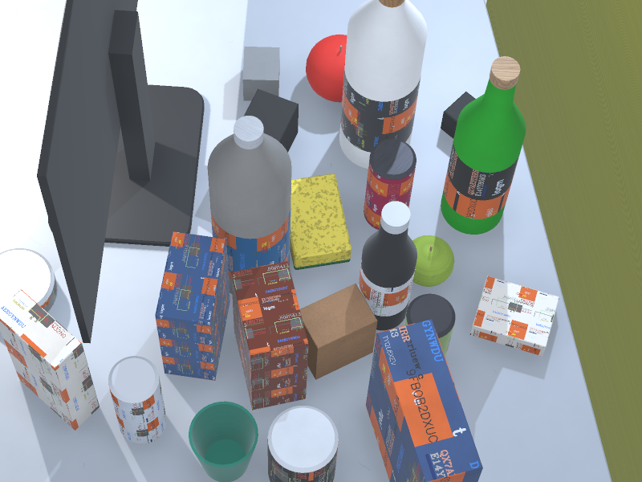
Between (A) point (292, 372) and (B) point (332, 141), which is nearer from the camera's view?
(A) point (292, 372)

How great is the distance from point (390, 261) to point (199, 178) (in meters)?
0.331

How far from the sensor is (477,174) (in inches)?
67.38

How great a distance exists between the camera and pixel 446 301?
1.649 metres

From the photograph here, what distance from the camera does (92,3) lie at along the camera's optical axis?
1493mm

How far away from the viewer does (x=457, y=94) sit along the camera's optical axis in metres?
1.926

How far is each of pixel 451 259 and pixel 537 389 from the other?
177 millimetres

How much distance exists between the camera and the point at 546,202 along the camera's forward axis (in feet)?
8.476

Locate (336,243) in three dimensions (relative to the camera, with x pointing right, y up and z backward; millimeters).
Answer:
(18, -2, -1789)

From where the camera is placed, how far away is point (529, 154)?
2.653 m

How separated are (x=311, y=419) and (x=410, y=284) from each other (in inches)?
7.83

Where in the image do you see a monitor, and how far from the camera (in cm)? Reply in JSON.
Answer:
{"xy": [88, 146], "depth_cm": 152.6}

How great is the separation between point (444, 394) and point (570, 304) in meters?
1.038

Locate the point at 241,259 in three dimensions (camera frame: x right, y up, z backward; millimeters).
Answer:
(-88, -21, -1699)

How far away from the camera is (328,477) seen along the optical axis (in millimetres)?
1641

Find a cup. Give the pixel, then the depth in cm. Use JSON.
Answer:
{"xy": [224, 439], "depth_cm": 170.6}

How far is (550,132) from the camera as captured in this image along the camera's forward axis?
2.490 m

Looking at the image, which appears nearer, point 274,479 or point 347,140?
point 274,479
